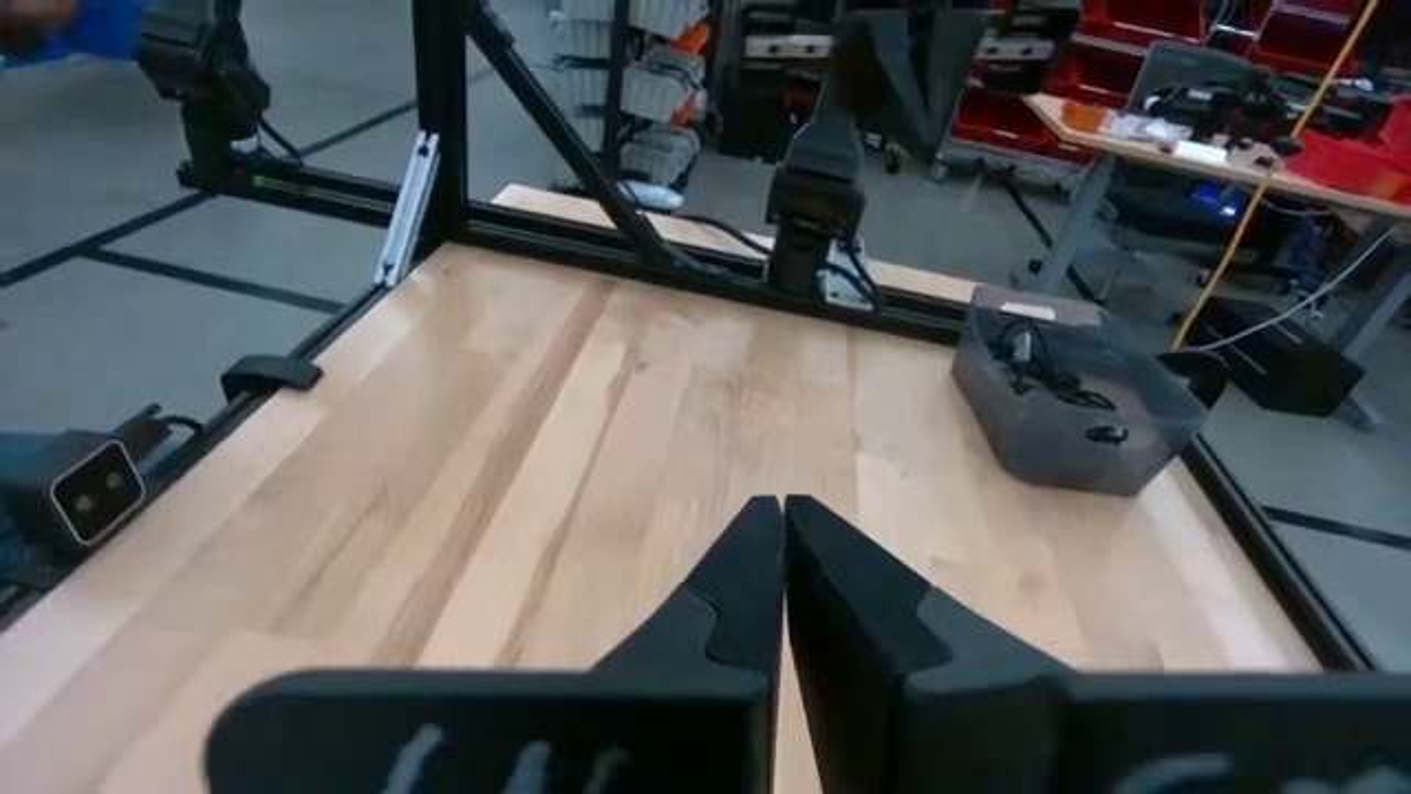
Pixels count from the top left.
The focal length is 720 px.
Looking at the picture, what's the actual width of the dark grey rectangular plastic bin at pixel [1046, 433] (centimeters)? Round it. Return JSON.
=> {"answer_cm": 21}
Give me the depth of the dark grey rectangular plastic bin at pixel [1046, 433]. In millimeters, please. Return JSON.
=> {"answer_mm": 526}
